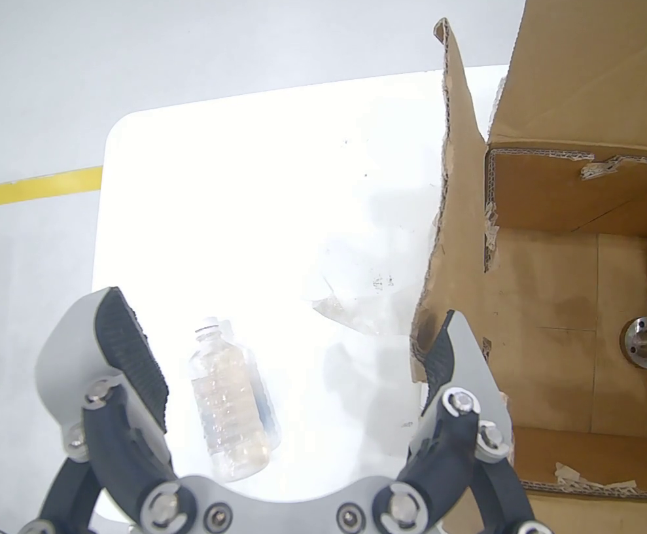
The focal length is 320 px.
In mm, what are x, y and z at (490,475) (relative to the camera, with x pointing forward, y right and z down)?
(80, 45, 55)

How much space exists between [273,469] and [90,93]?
1.626m

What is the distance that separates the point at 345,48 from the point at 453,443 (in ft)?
4.528

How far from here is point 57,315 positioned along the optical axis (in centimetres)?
106.8

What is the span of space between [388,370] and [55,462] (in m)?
1.356

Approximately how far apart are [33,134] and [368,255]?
66.01 inches

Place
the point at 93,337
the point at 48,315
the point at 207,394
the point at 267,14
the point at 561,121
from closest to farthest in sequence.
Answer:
the point at 93,337
the point at 561,121
the point at 207,394
the point at 48,315
the point at 267,14

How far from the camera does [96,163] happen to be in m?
1.181

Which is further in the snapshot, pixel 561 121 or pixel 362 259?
pixel 362 259

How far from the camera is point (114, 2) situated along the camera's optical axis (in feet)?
4.376

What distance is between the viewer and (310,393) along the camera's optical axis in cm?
36.5

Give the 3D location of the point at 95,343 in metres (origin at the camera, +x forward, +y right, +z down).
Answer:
(0.082, -0.066, 0.022)

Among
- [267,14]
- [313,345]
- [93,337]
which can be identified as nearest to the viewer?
[93,337]

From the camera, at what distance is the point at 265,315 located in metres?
0.390

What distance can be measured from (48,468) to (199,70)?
64.15 inches

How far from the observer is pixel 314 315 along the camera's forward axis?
386 millimetres

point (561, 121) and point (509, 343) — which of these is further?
point (509, 343)

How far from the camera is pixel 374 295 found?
0.385m

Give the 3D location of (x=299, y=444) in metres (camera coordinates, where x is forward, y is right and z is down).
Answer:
(0.353, -0.028, 0.212)

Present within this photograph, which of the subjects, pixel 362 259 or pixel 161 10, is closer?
pixel 362 259

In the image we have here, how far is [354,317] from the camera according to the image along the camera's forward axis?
1.251ft

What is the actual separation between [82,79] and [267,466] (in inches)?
67.37

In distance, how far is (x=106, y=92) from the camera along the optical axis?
124.2 cm
